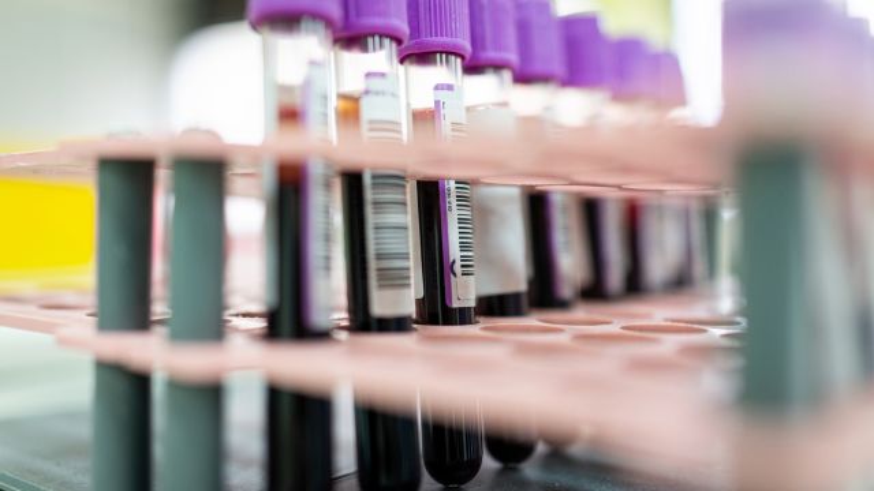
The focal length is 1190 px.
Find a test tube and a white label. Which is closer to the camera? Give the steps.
Test tube: at (609, 207), depth ≈ 34.7 cm
White label: at (385, 203), depth ≈ 22.9 cm
Comparison: 22.9 < 34.7
Closer: white label
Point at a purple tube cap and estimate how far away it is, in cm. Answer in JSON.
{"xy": [585, 52], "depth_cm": 31.8}
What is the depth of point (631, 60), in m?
0.35
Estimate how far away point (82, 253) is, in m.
0.38
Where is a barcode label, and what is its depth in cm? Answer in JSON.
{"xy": [317, 244], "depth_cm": 21.3}
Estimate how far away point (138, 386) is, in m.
0.23
